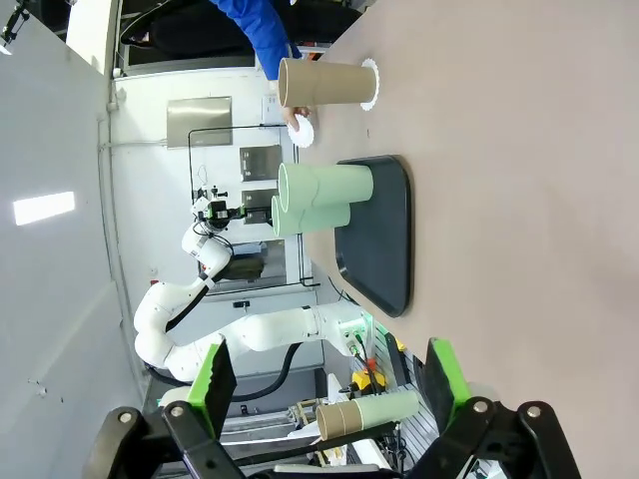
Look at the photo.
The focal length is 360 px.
Between the cup coaster at (370, 65) and the worktop at (519, 200), which is nearer the lens?
Between the worktop at (519, 200) and the cup coaster at (370, 65), the one closer to the camera is the worktop.
Between the tray at (384, 240) and pixel (632, 243), which is nearer the lens?
Between pixel (632, 243) and the tray at (384, 240), the one closer to the camera is pixel (632, 243).
Between pixel (45, 275) and pixel (114, 248), which is nearer the lens?
Between pixel (114, 248) and pixel (45, 275), the one closer to the camera is pixel (45, 275).
